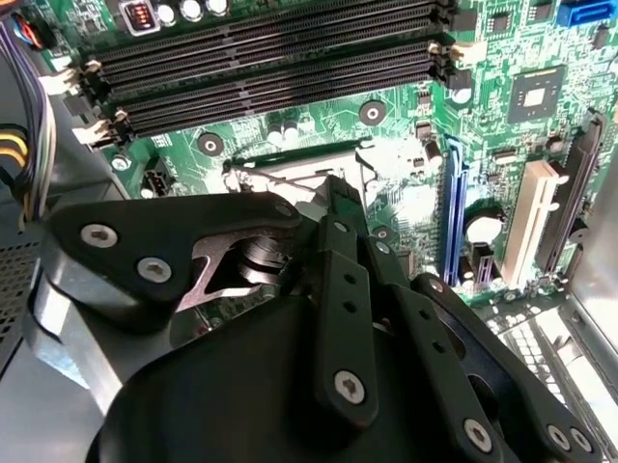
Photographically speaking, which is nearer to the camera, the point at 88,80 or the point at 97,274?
the point at 97,274

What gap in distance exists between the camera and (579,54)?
0.512ft

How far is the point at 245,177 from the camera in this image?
0.608ft

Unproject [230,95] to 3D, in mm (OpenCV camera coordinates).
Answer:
(-32, -55, 155)

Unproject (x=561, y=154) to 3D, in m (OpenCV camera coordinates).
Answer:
(0.127, -0.037, 0.189)

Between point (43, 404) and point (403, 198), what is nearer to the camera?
point (43, 404)

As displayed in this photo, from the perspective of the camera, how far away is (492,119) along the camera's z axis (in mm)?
175

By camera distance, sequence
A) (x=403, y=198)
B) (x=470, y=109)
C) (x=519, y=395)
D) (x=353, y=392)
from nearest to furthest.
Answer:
(x=353, y=392) < (x=519, y=395) < (x=470, y=109) < (x=403, y=198)

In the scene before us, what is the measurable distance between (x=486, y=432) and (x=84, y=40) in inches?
6.95

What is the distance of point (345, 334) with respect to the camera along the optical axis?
76 millimetres

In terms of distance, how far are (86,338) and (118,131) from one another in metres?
0.110

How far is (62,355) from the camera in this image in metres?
0.079

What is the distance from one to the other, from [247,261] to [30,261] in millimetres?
108

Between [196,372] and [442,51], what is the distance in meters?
0.135

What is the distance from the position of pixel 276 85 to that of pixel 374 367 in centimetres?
12.0

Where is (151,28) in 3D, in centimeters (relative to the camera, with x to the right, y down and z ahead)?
(-5.6, -7.2, 13.5)

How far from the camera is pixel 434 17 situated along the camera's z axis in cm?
13.9

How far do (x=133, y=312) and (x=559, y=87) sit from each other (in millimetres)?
187

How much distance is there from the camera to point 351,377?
67 mm

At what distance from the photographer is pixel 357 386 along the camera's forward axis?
2.59 inches

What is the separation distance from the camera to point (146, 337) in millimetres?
75

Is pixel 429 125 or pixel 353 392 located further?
pixel 429 125

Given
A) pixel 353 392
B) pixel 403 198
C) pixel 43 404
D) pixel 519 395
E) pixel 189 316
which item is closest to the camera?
pixel 353 392
